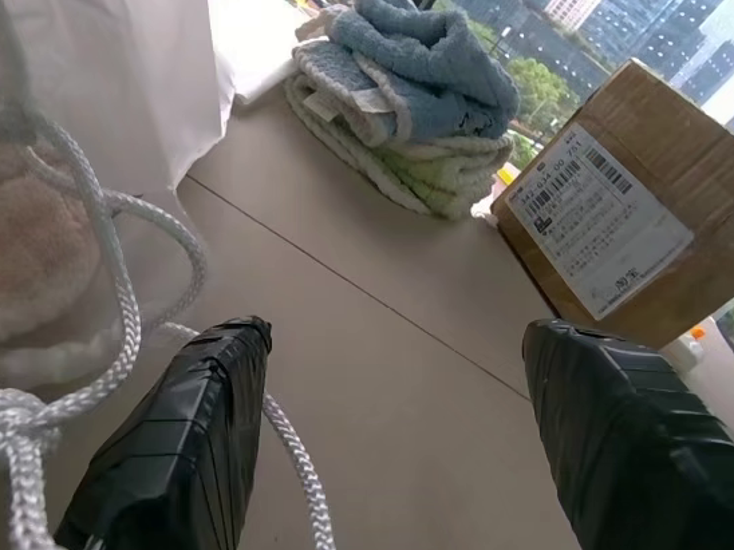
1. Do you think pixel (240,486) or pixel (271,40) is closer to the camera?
pixel (240,486)
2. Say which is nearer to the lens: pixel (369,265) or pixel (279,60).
pixel (369,265)
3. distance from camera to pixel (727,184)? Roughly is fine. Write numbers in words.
eleven inches
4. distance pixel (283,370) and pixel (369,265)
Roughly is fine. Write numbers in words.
four inches
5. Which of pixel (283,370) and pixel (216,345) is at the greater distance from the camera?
pixel (283,370)
